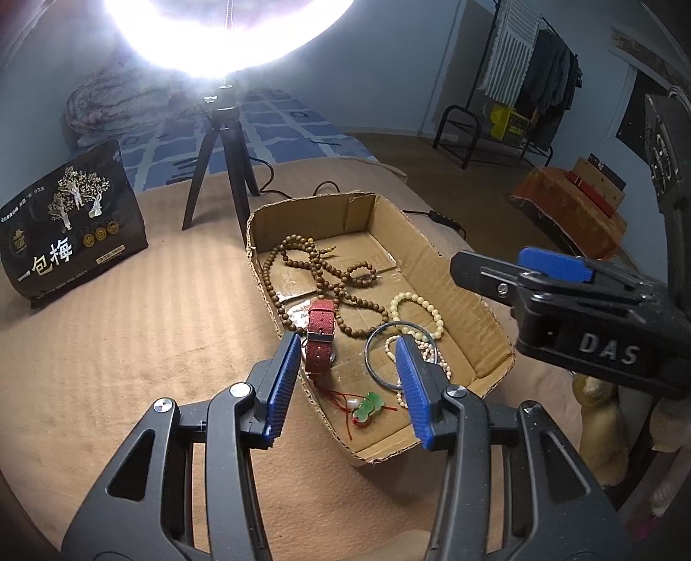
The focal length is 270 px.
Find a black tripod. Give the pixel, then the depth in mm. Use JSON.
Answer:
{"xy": [236, 168], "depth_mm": 269}

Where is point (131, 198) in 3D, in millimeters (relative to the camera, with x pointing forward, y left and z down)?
(242, 267, -91)

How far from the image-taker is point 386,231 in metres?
0.332

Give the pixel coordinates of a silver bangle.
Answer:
(375,362)

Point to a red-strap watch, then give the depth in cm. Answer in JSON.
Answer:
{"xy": [320, 341], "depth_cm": 18.7}

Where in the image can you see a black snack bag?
[69,225]

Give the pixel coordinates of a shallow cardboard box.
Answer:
(474, 298)

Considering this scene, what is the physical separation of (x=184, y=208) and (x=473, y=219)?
3.906ft

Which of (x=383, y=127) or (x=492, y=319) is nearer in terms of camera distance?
(x=492, y=319)

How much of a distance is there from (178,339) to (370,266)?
0.221 metres

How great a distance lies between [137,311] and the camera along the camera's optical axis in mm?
224

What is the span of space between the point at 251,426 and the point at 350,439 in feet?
0.496

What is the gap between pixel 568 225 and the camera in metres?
1.072

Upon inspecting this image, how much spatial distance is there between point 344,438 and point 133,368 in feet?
0.686

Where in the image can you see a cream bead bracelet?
[416,313]

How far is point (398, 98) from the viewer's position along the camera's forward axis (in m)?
1.594

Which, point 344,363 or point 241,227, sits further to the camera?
point 241,227

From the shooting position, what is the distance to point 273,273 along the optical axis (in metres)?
0.286

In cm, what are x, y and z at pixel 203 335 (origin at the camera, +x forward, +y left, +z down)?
(22.7, 13.8, 6.2)

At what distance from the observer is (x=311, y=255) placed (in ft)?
0.990

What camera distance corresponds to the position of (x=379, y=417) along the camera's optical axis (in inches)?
7.81

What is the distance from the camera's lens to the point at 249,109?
80.7 cm

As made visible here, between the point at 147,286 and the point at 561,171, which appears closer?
the point at 147,286
